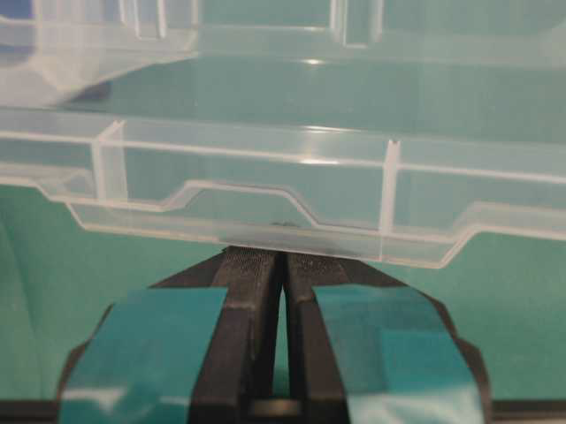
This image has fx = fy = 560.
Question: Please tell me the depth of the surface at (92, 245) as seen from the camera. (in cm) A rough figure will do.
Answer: 35

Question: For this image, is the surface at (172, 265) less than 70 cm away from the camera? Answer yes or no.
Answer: yes

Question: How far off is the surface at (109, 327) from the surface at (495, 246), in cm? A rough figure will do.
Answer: 29

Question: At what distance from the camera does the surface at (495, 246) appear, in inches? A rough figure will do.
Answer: 13

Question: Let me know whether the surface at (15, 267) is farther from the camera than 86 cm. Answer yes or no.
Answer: no

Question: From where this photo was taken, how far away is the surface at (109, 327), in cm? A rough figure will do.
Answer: 8

